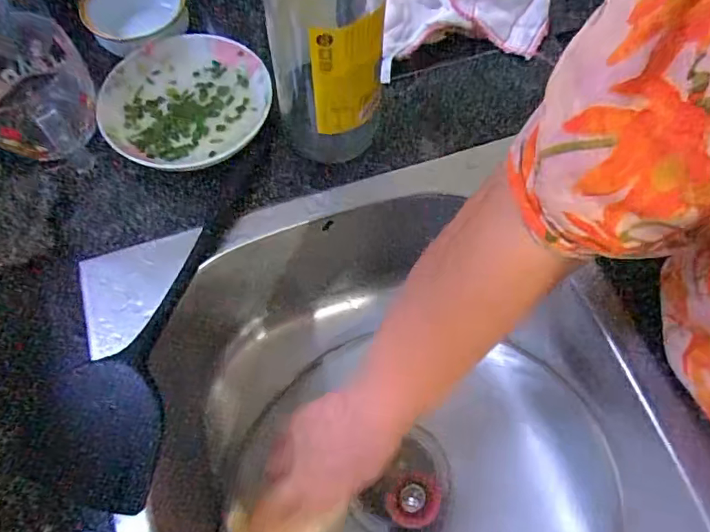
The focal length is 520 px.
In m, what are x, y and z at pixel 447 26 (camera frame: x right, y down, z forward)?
(0.090, -0.233, 0.503)

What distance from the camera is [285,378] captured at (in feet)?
1.771

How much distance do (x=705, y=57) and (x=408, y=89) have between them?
0.350m

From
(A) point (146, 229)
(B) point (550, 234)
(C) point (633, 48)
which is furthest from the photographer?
(A) point (146, 229)

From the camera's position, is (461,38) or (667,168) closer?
(667,168)

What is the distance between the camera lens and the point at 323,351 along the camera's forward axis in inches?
21.62

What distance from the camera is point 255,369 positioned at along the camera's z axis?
535mm

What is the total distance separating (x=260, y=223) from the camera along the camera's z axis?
1.452 feet

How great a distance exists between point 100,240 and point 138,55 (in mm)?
199

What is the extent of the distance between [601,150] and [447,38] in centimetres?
36.3

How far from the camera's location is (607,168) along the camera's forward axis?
0.195 meters

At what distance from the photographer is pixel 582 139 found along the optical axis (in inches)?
7.62

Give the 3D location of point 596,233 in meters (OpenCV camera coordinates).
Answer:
(0.100, -0.013, 0.214)

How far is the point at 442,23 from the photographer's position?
0.501m

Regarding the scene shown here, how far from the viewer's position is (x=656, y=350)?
1.273ft

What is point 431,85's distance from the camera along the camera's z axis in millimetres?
504

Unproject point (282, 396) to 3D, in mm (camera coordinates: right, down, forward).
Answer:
(-75, 135, 536)

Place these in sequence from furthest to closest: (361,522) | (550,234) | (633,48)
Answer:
(361,522) → (550,234) → (633,48)

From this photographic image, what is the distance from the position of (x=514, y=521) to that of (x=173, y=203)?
430 millimetres

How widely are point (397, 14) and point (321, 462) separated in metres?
0.418

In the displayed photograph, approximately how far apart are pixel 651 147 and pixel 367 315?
38.9 centimetres

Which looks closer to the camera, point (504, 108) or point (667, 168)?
point (667, 168)

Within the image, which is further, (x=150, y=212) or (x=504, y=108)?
(x=504, y=108)
